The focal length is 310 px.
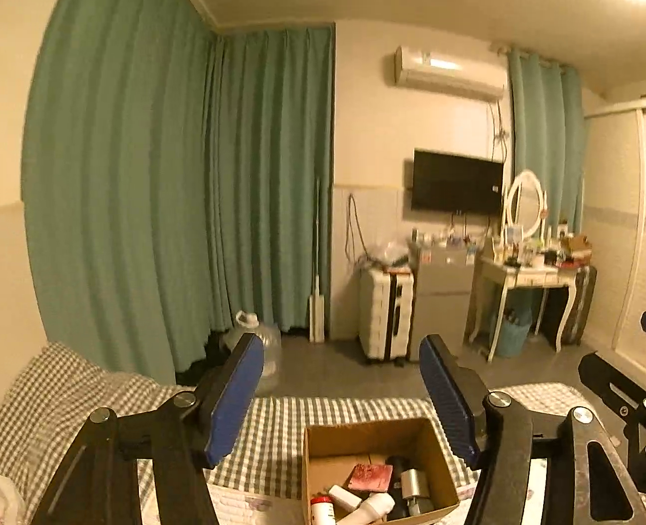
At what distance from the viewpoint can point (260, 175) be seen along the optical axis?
2.114 metres

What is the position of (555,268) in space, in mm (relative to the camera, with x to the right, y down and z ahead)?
(1657, 49, 1748)

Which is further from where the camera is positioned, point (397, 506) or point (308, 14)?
point (308, 14)

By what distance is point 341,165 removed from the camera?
209.4 centimetres

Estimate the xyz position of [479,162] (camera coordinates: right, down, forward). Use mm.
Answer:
(1134, -737, 1958)

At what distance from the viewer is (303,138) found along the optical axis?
2.065 m

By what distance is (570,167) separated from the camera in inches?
75.50

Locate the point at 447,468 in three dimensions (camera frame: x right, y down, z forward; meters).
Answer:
(0.184, 0.314, 0.363)

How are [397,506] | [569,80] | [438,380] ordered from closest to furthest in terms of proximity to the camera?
1. [438,380]
2. [397,506]
3. [569,80]

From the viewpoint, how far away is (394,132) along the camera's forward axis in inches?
79.30

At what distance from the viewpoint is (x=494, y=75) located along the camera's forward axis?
172.2 cm

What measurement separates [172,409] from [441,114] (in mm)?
2384

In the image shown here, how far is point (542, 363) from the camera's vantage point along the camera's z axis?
174.5 centimetres

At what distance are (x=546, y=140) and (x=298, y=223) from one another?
7.056ft

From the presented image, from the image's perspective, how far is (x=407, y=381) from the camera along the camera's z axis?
69.49 inches

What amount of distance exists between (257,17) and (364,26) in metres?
0.826

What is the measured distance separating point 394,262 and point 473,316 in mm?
940

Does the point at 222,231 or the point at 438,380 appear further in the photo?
the point at 222,231

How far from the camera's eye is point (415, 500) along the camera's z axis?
37.2cm

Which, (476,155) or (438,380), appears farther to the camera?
(476,155)

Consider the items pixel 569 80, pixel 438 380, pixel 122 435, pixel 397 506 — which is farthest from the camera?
pixel 569 80

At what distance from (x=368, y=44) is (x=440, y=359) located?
8.040 feet

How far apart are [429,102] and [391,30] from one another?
2.190ft
